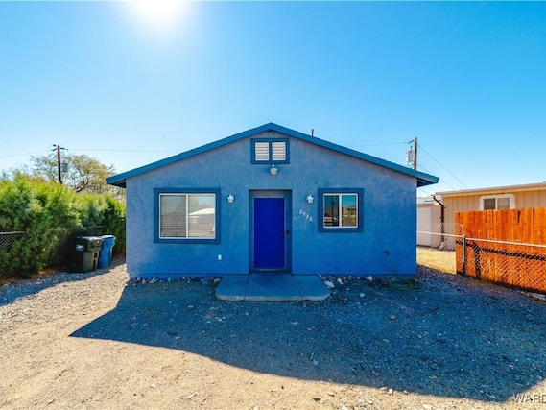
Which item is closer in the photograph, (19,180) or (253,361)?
(253,361)

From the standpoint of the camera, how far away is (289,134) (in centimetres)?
672

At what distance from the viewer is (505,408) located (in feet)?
8.03

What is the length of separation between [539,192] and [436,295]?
869 cm

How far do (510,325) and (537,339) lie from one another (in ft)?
1.49

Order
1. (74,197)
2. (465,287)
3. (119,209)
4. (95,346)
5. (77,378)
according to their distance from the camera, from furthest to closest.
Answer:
(119,209) → (74,197) → (465,287) → (95,346) → (77,378)

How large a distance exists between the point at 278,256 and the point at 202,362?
4.23m

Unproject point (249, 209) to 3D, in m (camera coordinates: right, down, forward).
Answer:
(-0.67, 0.13, 6.84)

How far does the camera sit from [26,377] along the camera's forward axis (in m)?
2.66

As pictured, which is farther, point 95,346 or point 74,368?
point 95,346

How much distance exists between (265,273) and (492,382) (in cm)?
480

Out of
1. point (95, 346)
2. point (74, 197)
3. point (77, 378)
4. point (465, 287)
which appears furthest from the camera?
point (74, 197)

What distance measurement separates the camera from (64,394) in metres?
2.42

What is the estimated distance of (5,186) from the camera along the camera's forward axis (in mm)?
6237

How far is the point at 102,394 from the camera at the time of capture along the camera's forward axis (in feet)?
7.97

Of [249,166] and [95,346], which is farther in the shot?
[249,166]

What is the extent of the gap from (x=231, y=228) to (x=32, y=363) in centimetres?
439

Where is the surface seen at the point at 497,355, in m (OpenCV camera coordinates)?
(2.88, 1.94, 3.38)

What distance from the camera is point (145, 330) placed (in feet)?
12.6

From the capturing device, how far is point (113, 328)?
12.8ft

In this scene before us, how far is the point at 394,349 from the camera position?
345 centimetres

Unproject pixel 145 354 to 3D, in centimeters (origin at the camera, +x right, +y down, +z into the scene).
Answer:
(-169, 197, 317)

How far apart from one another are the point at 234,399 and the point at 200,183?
5.15 m
